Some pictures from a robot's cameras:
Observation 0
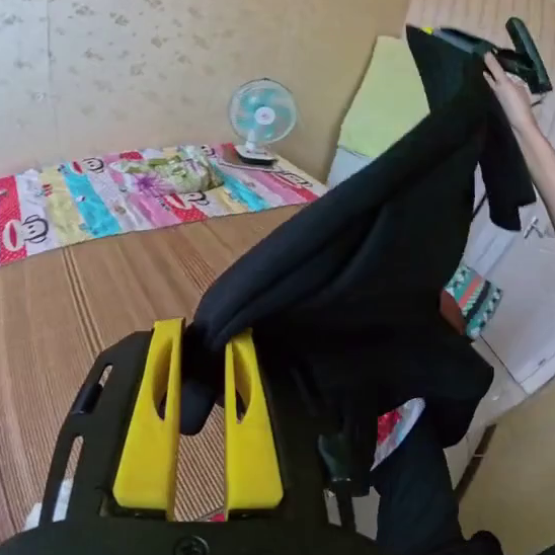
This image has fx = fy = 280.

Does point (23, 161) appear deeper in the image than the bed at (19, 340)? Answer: yes
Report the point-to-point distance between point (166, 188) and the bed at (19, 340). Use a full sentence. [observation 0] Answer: The actual distance between point (166, 188) and the bed at (19, 340) is close to 0.771 m.
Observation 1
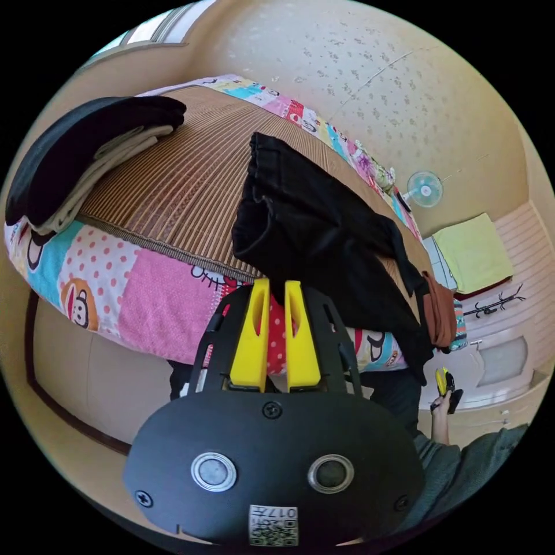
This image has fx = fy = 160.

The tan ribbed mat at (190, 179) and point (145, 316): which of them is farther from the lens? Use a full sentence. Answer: Ranking the tan ribbed mat at (190, 179) and point (145, 316) by depth, the farther comes out as the tan ribbed mat at (190, 179).
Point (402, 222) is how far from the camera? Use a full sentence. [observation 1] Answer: From where the picture was taken, point (402, 222) is about 0.835 m away.
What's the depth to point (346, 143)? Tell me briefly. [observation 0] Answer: Point (346, 143) appears at a camera distance of 2.054 m.
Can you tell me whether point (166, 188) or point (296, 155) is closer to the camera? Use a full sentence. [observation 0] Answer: Between point (166, 188) and point (296, 155), the one closer to the camera is point (166, 188).
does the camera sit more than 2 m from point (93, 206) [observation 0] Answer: no
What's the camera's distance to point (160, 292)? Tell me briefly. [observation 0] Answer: The distance between the lens and point (160, 292) is 0.640 m.
